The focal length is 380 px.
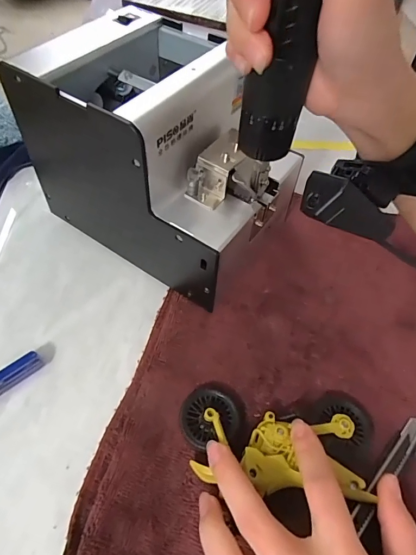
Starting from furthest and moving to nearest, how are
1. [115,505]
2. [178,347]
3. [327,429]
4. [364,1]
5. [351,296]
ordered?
[351,296] → [178,347] → [327,429] → [115,505] → [364,1]

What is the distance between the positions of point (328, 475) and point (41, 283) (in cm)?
25.1

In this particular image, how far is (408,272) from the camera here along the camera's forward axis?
329mm

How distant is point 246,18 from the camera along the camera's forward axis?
165 mm

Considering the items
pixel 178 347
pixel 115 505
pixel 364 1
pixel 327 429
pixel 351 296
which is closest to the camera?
pixel 364 1

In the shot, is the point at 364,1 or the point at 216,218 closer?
the point at 364,1

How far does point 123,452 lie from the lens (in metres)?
0.23

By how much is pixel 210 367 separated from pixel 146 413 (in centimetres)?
5.3

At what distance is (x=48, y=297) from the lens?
0.31m

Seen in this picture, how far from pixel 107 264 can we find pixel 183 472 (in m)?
0.17

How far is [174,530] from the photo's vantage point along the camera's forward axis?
217 millimetres

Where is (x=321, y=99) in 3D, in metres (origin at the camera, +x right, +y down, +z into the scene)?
(0.062, -0.097, 0.204)

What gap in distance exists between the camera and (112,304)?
1.006ft

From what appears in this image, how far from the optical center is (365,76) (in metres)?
0.17

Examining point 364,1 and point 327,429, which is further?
point 327,429

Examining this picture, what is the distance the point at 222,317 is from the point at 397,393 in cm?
13.3

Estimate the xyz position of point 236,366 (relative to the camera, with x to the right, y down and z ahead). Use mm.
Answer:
(20, 64, 276)

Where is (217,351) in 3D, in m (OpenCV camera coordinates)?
(0.007, 0.054, 0.280)

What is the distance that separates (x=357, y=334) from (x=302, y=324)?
0.04 metres

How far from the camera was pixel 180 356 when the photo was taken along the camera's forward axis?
0.898 ft

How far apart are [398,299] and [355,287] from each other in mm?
34

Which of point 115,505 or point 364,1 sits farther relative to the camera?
point 115,505

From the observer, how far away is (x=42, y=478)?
241 mm
